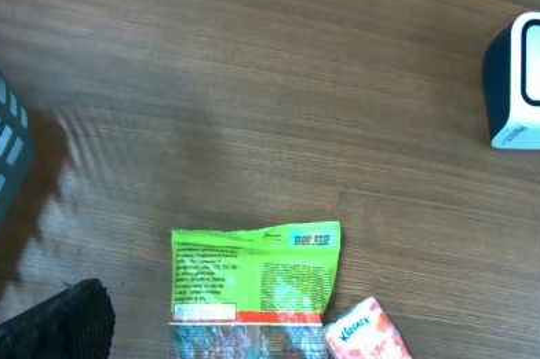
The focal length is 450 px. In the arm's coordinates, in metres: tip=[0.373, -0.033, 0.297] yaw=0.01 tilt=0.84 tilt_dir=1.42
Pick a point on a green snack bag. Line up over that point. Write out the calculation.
Green snack bag: pixel (255, 275)
Where the gripper would land: (266, 314)
Offset right in the picture ~ -0.011 m
Offset up in the picture ~ 0.029 m
Picture right, in the arm's axes = (cos(yaw), sin(yaw)) = (cos(0.01), sin(0.01)) = (1.000, 0.010)
Picture up, in the arm's axes = (-sin(yaw), cos(yaw)) = (-0.010, 1.000)
Move = offset right * picture right + offset up * picture up = -0.011 * (1.000, 0.010) + 0.029 * (-0.010, 1.000) = (-0.011, 0.029) m
Target = tip + move = (0.373, -0.033) + (-0.011, 0.029) = (0.362, -0.004) m
Distance to move = sqrt((-0.011)**2 + 0.029**2) = 0.031 m
Already lined up (within 0.02 m)? 0.031 >= 0.02, so no
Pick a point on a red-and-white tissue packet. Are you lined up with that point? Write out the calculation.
Red-and-white tissue packet: pixel (365, 343)
Where the gripper would land: (266, 314)
Offset right in the picture ~ 0.079 m
Offset up in the picture ~ -0.021 m
Picture right, in the arm's axes = (cos(yaw), sin(yaw)) = (cos(0.01), sin(0.01)) = (1.000, 0.010)
Picture up, in the arm's axes = (-sin(yaw), cos(yaw)) = (-0.010, 1.000)
Move = offset right * picture right + offset up * picture up = 0.079 * (1.000, 0.010) + (-0.021) * (-0.010, 1.000) = (0.079, -0.020) m
Target = tip + move = (0.373, -0.033) + (0.079, -0.020) = (0.452, -0.053) m
Distance to move = sqrt(0.079**2 + (-0.020)**2) = 0.081 m
Lined up (within 0.02 m)? 0.081 >= 0.02, so no
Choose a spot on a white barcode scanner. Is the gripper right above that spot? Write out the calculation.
White barcode scanner: pixel (536, 59)
Where the gripper would land: (266, 314)
Offset right in the picture ~ 0.239 m
Offset up in the picture ~ 0.232 m
Picture right, in the arm's axes = (cos(yaw), sin(yaw)) = (cos(0.01), sin(0.01)) = (1.000, 0.010)
Picture up, in the arm's axes = (-sin(yaw), cos(yaw)) = (-0.010, 1.000)
Move = offset right * picture right + offset up * picture up = 0.239 * (1.000, 0.010) + 0.232 * (-0.010, 1.000) = (0.237, 0.234) m
Target = tip + move = (0.373, -0.033) + (0.237, 0.234) = (0.610, 0.201) m
Distance to move = sqrt(0.237**2 + 0.234**2) = 0.333 m
Lined up (within 0.02 m)? 0.333 >= 0.02, so no
